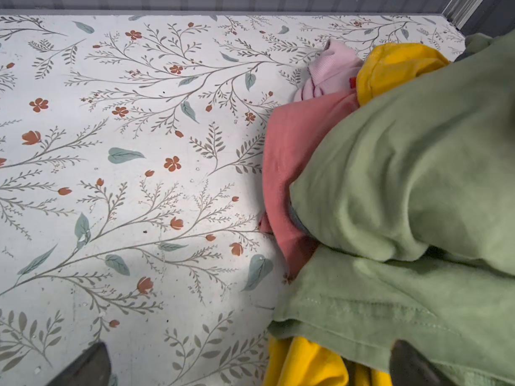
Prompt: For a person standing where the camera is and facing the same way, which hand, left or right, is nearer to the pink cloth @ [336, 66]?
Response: Right.

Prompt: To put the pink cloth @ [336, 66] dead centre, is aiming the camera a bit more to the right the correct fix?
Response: Yes.

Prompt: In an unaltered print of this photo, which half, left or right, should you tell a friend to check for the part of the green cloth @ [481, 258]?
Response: Right.

